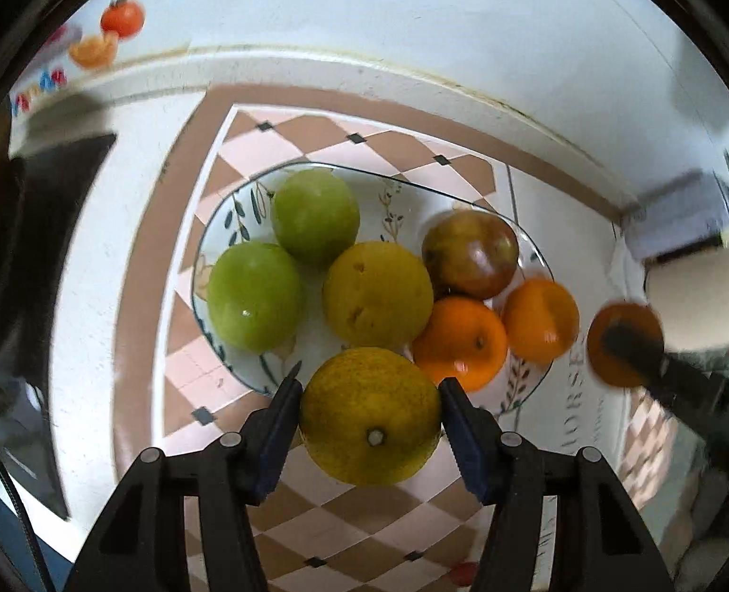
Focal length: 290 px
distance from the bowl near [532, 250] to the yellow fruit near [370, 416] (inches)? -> Estimated: 8.2 in.
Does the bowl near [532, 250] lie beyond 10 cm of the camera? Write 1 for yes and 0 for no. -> 1
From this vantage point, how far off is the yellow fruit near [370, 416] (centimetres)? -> It's about 8.4 cm away.
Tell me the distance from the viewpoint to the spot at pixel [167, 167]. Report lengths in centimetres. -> About 18.9 cm.
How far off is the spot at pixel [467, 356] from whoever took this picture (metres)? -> I'd estimate 0.154 m.
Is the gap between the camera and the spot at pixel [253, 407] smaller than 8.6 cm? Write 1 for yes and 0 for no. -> 0
